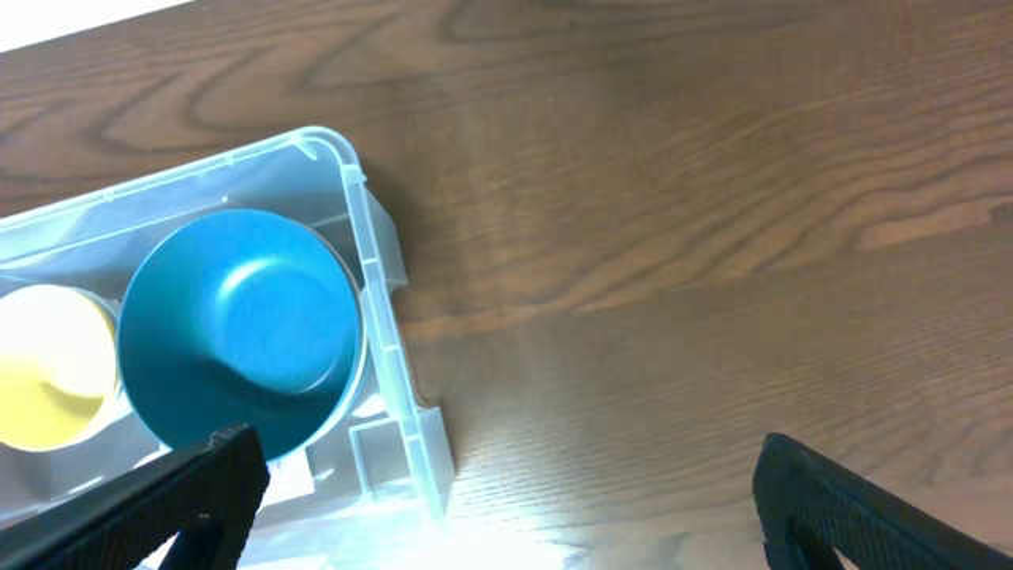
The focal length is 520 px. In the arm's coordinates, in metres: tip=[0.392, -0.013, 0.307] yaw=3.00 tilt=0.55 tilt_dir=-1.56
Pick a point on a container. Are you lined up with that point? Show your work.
Container: pixel (356, 491)
Spot straight below the gripper: (541, 372)
Offset right in the picture ≈ -0.149 m
Offset up in the picture ≈ -0.096 m
Picture right, in the arm's axes = (cos(yaw), sin(yaw)) = (cos(3.00), sin(3.00)) = (-0.990, 0.141)
Picture up, in the arm's axes = (-sin(yaw), cos(yaw)) = (-0.141, -0.990)
Move = offset right × picture right + offset up × picture up = -0.149 × (-0.990, 0.141) + (-0.096) × (-0.141, -0.990) = (0.161, 0.074) m
Target = tip + move = (0.392, -0.013) + (0.161, 0.074) = (0.553, 0.061) m
Length of the move = √(0.161² + 0.074²) = 0.177 m
Lined up (within 0.02 m)? 0.177 ≥ 0.02, so no
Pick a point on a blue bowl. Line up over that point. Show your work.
Blue bowl: pixel (241, 334)
Spot straight below the gripper: (541, 372)
Offset right in the picture ≈ -0.230 m
Offset up in the picture ≈ 0.029 m
Picture right, in the arm's axes = (cos(yaw), sin(yaw)) = (cos(3.00), sin(3.00)) = (-0.990, 0.141)
Picture up, in the arm's axes = (-sin(yaw), cos(yaw)) = (-0.141, -0.990)
Move = offset right × picture right + offset up × picture up = -0.230 × (-0.990, 0.141) + 0.029 × (-0.141, -0.990) = (0.224, -0.061) m
Target = tip + move = (0.392, -0.013) + (0.224, -0.061) = (0.616, -0.074) m
Length of the move = √(0.224² + (-0.061)²) = 0.232 m
Lined up already (within 0.02 m)? 0.232 ≥ 0.02, so no
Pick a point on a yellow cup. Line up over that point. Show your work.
Yellow cup: pixel (57, 325)
Spot straight below the gripper: (541, 372)
Offset right in the picture ≈ -0.359 m
Offset up in the picture ≈ 0.035 m
Picture right, in the arm's axes = (cos(yaw), sin(yaw)) = (cos(3.00), sin(3.00)) = (-0.990, 0.141)
Picture up, in the arm's axes = (-sin(yaw), cos(yaw)) = (-0.141, -0.990)
Move = offset right × picture right + offset up × picture up = -0.359 × (-0.990, 0.141) + 0.035 × (-0.141, -0.990) = (0.350, -0.085) m
Target = tip + move = (0.392, -0.013) + (0.350, -0.085) = (0.742, -0.098) m
Length of the move = √(0.350² + (-0.085)²) = 0.360 m
Lined up already (within 0.02 m)? 0.360 ≥ 0.02, so no
